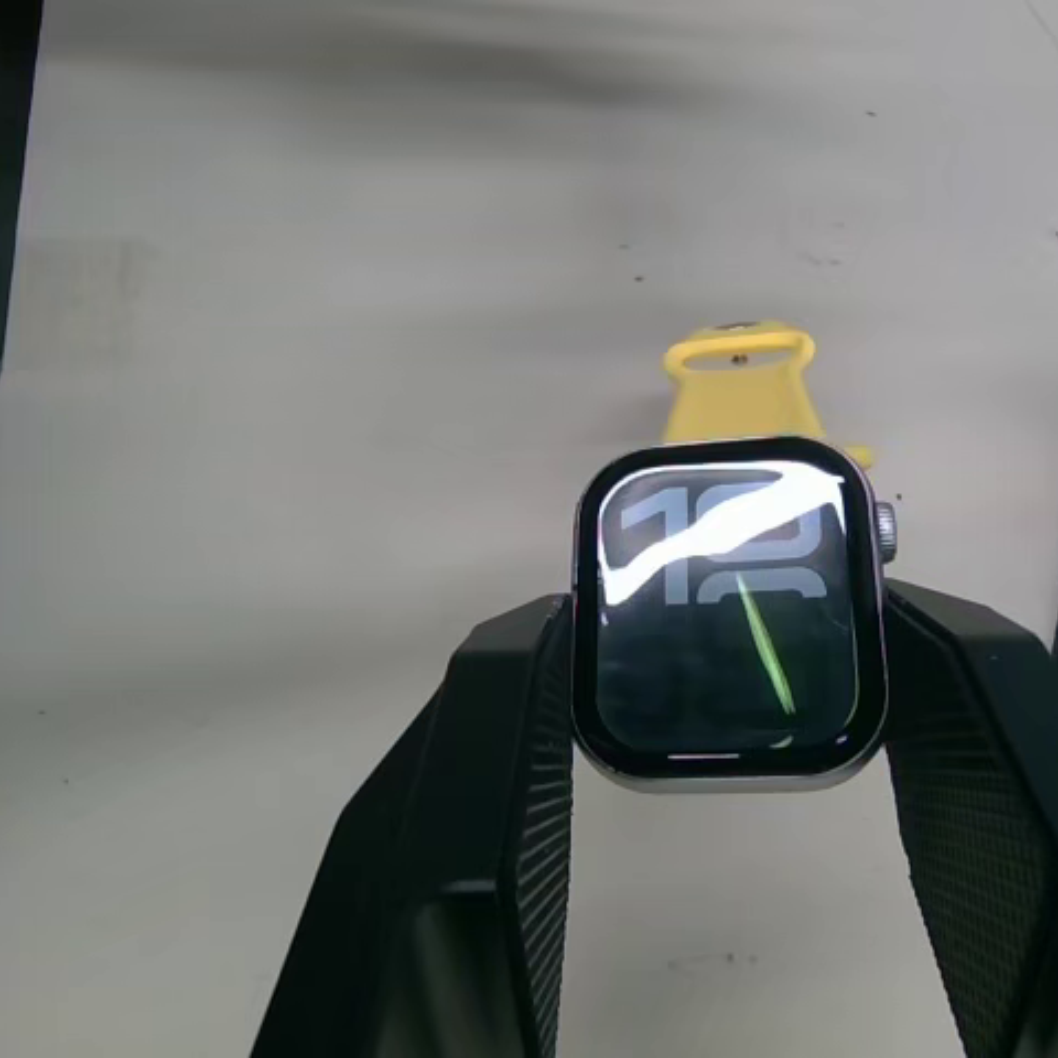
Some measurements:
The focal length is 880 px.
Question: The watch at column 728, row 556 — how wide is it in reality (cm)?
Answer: 3.3 centimeters.

